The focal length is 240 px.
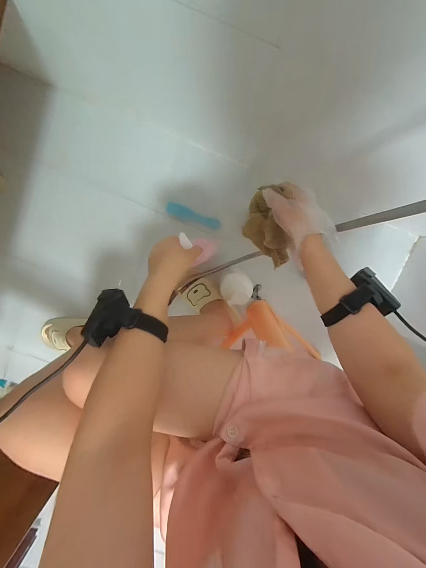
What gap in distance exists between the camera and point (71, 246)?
78.7cm

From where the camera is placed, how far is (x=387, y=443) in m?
0.226

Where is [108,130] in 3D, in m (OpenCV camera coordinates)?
(-0.302, -0.443, 0.706)

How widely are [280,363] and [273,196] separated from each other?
0.880 feet

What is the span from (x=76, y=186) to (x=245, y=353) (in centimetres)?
73.3

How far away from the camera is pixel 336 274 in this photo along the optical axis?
36.7 cm

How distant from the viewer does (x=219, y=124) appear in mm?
667

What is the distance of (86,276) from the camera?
80.8 centimetres

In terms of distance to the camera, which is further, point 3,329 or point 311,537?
point 3,329

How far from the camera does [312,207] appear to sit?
38.5cm

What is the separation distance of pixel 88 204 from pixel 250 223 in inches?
23.05

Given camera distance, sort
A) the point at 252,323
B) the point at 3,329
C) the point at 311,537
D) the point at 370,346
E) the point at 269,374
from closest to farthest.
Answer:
1. the point at 311,537
2. the point at 370,346
3. the point at 269,374
4. the point at 252,323
5. the point at 3,329

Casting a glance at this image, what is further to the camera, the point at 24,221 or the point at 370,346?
the point at 24,221

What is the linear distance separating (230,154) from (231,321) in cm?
48.9

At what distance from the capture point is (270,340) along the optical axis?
596 mm

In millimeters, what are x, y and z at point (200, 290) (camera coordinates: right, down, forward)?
(-39, 19, 744)

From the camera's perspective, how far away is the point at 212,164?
72.0cm

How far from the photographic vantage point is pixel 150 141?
2.321 ft

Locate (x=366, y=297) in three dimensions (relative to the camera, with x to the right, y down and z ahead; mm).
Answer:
(214, 19, 341)

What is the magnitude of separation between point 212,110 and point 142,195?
30.7cm

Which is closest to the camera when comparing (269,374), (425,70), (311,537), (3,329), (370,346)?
(311,537)

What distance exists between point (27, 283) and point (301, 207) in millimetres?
846
